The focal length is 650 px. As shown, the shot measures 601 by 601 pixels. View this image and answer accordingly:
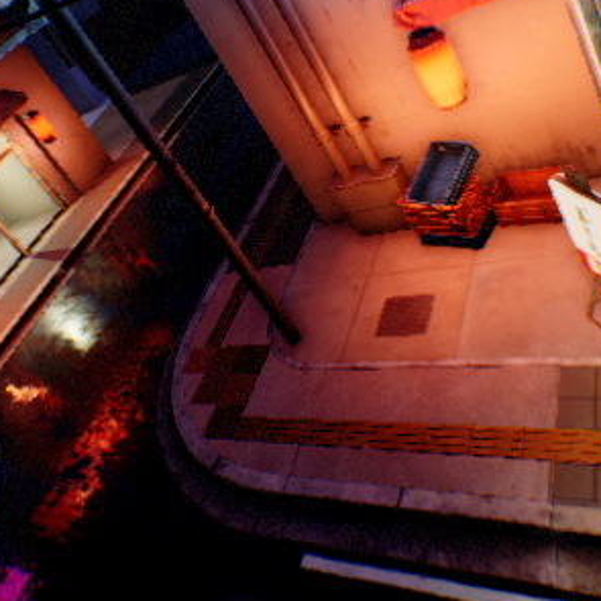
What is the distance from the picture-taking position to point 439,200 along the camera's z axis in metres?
8.75

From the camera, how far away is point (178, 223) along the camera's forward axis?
46.5ft

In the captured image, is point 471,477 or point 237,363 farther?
point 237,363

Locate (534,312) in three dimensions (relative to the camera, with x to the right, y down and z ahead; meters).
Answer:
(2.55, 0.06, 7.67)

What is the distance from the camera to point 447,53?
722cm

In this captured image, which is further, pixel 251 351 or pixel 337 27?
pixel 251 351

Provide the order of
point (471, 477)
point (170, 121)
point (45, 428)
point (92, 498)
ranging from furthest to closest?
point (170, 121) → point (45, 428) → point (92, 498) → point (471, 477)

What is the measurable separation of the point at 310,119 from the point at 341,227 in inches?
89.8

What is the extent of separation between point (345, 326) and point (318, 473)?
2090 millimetres

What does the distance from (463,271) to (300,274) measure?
8.69 feet

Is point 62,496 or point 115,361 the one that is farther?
point 115,361

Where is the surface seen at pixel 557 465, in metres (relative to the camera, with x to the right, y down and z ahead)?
(2.24, 1.39, 6.43)

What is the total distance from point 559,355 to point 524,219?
6.99 ft

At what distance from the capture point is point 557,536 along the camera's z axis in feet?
20.3

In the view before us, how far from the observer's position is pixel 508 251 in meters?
8.49

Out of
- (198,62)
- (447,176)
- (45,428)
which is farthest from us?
(198,62)

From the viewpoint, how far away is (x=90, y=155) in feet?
59.4

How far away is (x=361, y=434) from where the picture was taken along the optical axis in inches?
302

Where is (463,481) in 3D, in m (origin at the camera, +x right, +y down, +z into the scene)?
(1.49, 1.63, 6.75)

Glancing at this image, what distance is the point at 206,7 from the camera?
8.31 metres

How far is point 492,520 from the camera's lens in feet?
21.1

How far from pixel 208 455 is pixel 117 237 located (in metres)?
8.18

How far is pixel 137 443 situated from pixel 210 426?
1500 millimetres
